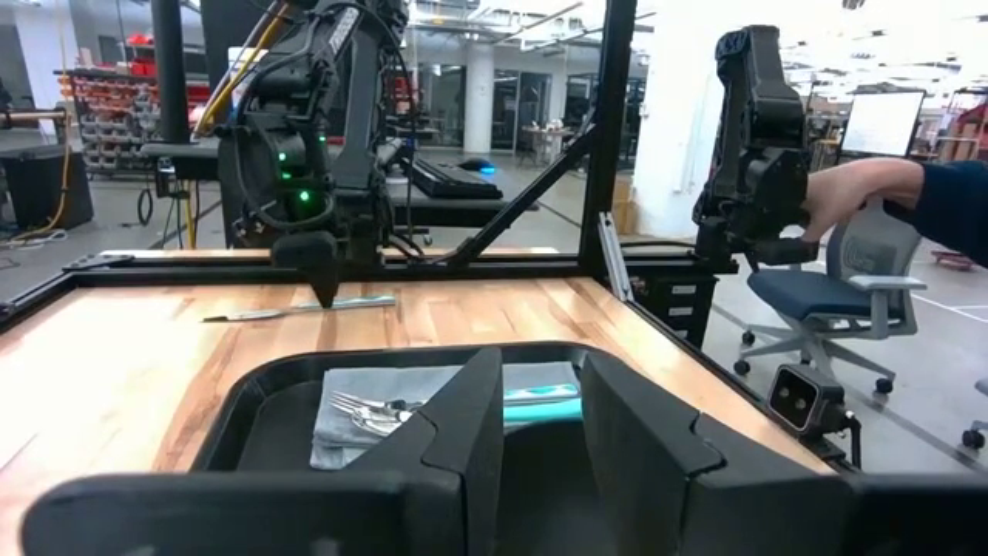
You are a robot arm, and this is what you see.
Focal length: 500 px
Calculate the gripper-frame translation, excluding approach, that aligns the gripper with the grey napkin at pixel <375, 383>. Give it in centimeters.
11.9 cm left, 17.9 cm down
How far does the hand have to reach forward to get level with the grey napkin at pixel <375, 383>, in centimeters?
~28.7 cm
